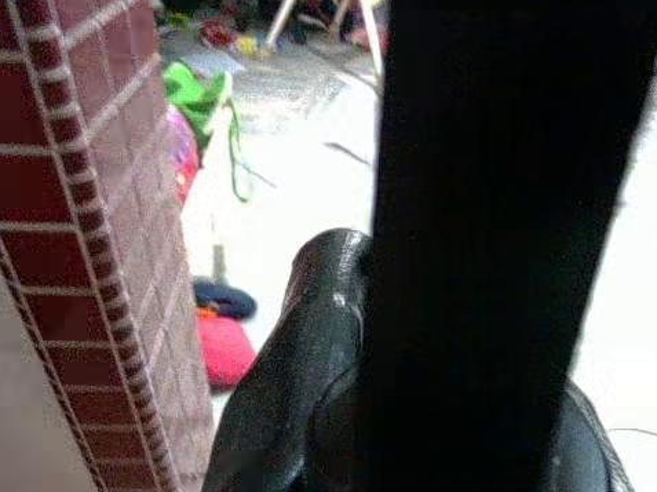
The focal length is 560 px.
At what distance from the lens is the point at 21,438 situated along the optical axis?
19.10 inches

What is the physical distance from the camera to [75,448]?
488 mm

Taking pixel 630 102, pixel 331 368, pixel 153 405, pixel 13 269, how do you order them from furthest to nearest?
pixel 153 405 → pixel 13 269 → pixel 331 368 → pixel 630 102

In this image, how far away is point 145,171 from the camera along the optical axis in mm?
427

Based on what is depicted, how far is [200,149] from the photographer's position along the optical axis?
865 millimetres

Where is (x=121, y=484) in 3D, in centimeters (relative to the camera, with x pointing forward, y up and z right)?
(51.1, -21.4, -18.5)

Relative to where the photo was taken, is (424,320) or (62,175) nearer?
(424,320)

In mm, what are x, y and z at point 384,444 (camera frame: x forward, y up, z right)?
(62, -22, 6)

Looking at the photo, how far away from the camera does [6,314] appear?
1.304 feet

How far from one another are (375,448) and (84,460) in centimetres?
51.4

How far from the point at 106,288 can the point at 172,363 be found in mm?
154

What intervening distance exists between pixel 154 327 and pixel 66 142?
0.184 meters

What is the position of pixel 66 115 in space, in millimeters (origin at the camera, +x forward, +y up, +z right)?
(311, 71, -141)

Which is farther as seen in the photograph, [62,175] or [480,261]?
[62,175]

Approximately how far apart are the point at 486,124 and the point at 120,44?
375 millimetres

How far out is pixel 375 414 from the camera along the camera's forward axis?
0.204ft

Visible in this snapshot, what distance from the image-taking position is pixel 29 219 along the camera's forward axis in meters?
0.342

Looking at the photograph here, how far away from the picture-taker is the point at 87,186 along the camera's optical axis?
0.335m

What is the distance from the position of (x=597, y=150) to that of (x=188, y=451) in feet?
1.902

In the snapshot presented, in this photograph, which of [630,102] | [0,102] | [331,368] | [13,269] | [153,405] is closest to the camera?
[630,102]

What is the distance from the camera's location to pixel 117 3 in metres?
0.367

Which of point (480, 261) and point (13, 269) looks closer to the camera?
point (480, 261)

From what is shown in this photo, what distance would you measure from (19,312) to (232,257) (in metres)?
0.698
